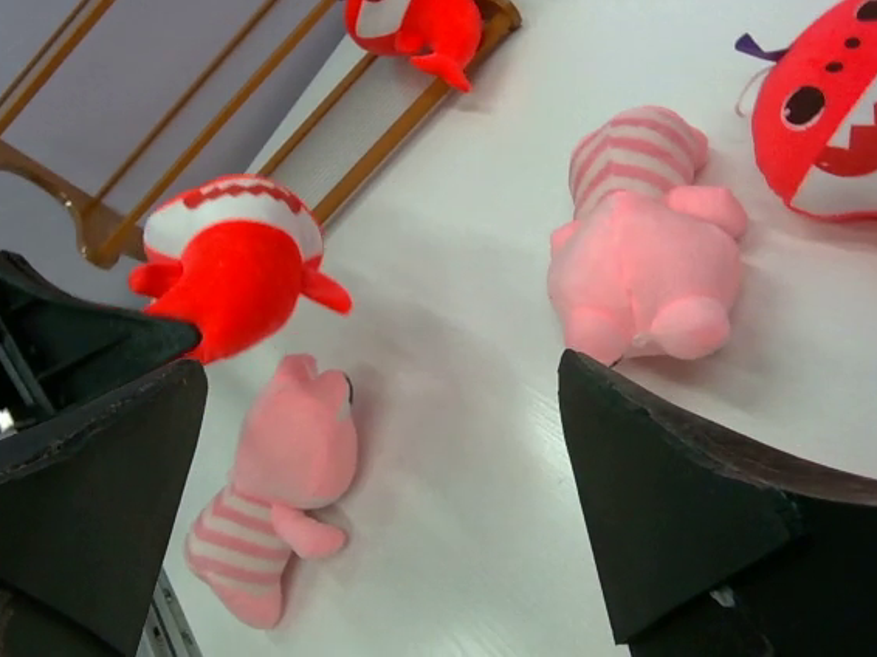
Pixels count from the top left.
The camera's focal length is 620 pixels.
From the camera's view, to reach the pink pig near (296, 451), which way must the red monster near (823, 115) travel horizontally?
Left
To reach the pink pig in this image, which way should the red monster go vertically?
Down
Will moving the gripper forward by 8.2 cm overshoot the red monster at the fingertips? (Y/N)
N
